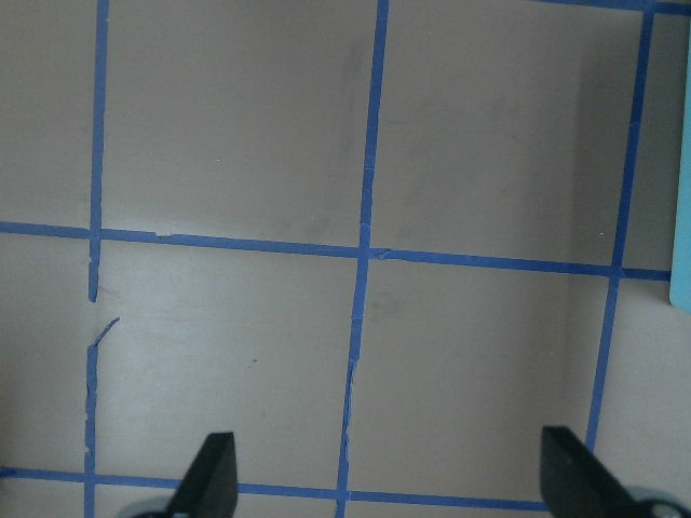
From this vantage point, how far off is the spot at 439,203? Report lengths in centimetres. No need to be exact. 46
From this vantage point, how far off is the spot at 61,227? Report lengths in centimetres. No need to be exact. 45
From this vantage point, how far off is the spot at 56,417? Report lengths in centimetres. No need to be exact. 48
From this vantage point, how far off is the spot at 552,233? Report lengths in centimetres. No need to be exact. 46
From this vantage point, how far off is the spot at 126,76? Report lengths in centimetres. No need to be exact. 44
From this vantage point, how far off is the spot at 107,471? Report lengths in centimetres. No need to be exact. 49
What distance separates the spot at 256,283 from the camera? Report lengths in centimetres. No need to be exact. 47
